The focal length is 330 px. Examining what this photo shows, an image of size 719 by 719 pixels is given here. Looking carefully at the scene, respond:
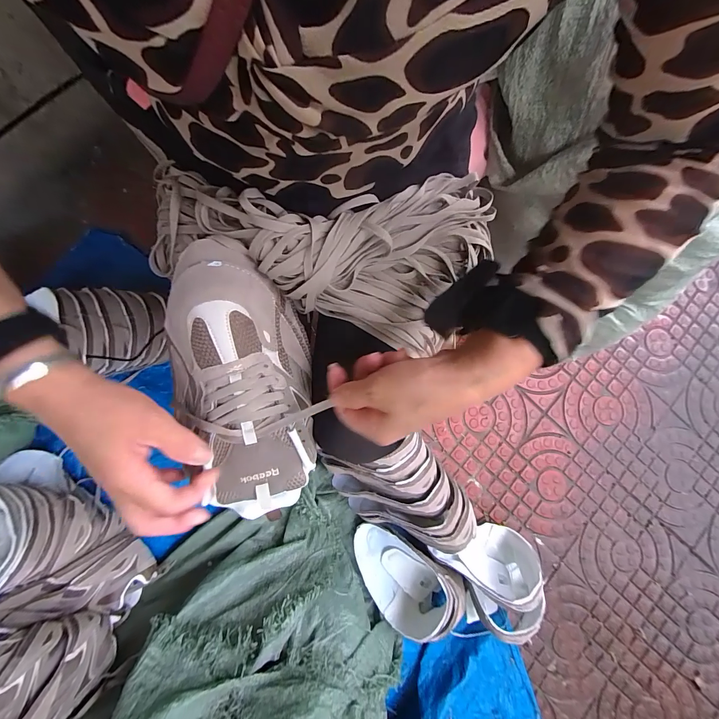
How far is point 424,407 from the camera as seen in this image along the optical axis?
9.04 inches

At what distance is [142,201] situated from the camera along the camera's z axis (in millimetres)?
814

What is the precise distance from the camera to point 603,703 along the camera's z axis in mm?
725

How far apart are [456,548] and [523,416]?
0.374m

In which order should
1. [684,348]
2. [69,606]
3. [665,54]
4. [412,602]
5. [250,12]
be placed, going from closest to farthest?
[250,12] < [665,54] < [69,606] < [412,602] < [684,348]

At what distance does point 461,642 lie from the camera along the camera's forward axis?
0.714 m

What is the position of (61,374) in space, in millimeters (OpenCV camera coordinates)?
(-202, 10, 224)

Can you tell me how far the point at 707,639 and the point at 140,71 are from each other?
132.6 centimetres

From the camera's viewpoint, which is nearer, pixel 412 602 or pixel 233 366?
pixel 233 366

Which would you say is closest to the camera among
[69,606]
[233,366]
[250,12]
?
[250,12]

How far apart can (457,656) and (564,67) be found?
3.396ft

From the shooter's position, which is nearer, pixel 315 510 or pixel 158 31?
pixel 158 31

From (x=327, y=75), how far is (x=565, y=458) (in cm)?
94.9

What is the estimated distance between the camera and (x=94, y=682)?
1.776ft

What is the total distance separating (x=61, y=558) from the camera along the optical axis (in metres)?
0.593

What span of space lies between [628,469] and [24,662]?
1.242 m

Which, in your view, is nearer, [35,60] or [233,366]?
[233,366]

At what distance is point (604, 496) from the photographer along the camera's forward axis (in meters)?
0.822

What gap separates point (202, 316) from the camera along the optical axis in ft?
0.879

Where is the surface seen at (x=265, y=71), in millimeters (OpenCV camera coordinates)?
(-43, -130, 149)

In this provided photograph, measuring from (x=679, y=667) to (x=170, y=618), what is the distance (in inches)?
42.82

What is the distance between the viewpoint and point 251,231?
0.291 metres

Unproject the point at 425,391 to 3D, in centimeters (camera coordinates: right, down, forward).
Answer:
(4.6, 2.2, 22.9)
